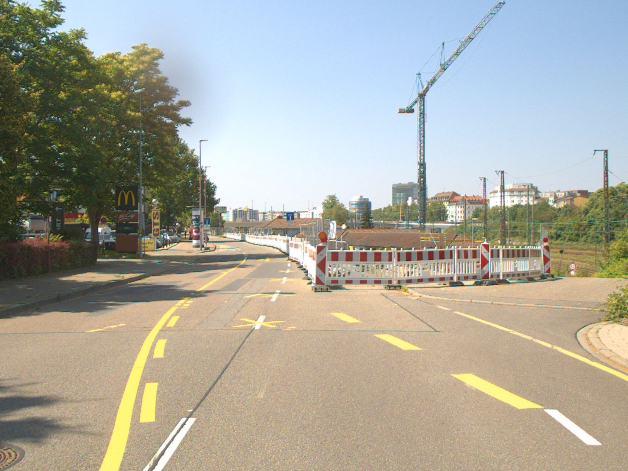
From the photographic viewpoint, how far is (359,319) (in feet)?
40.8

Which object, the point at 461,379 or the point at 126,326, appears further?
the point at 126,326

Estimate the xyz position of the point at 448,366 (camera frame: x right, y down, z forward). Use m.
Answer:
(1.54, 1.42, 8.01)

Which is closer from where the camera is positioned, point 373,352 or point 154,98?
point 373,352

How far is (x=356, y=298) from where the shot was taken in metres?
16.4

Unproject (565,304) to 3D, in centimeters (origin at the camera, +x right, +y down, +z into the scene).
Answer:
(513, 135, 1442)

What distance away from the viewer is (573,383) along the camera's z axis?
23.5 feet

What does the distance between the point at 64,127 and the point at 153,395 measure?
28028mm

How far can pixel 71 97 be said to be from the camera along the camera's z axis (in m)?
39.2

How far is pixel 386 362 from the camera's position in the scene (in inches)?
322

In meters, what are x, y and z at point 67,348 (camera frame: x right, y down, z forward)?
(-3.41, 1.49, 9.61)

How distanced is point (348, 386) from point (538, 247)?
19.5 meters

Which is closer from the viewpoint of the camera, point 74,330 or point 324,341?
point 324,341

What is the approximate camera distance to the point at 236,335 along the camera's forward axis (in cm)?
1031

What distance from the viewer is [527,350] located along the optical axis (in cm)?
903

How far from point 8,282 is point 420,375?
17205mm

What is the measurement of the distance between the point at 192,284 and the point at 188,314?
8.75m

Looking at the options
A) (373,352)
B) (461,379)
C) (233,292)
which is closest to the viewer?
(461,379)

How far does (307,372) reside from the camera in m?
7.62

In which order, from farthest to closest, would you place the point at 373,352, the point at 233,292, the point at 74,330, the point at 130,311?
the point at 233,292 > the point at 130,311 > the point at 74,330 > the point at 373,352

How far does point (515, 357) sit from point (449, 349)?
890mm

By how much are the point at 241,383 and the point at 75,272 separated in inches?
888

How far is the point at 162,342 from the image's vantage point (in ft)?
32.1
